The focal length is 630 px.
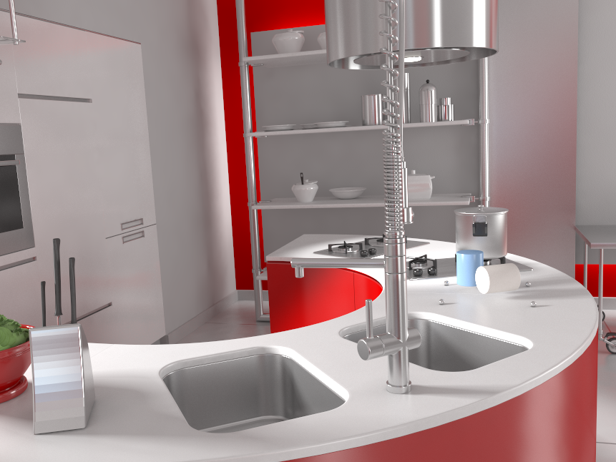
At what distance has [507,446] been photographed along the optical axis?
4.03ft

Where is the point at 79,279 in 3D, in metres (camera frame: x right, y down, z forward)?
(-1.24, 0.26, 3.41)

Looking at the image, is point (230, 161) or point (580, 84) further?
point (230, 161)

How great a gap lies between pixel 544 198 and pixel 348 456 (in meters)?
3.77

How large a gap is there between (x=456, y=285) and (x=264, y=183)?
3.14 metres

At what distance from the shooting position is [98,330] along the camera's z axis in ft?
11.7

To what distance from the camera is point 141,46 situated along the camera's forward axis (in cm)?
405

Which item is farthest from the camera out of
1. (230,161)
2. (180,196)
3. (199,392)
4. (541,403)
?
(230,161)

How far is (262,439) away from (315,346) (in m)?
0.48

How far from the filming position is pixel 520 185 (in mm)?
4459

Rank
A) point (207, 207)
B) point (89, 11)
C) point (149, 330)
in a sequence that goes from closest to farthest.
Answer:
point (89, 11) → point (149, 330) → point (207, 207)

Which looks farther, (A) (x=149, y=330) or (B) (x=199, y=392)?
(A) (x=149, y=330)

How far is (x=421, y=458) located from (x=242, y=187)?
443 centimetres

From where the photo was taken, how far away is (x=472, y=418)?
1.16 metres

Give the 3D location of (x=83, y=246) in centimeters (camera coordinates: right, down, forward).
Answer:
(-123, 8, 344)

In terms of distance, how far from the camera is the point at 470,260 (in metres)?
1.93

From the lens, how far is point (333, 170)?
487cm

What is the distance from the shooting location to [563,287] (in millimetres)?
1967

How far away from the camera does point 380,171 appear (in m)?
4.77

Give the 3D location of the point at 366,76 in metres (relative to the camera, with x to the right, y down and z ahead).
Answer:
(0.43, -1.13, 4.69)

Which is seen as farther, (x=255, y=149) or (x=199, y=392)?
(x=255, y=149)

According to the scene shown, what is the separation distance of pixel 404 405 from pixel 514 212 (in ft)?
11.8

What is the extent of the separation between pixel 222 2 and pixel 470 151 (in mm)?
2357
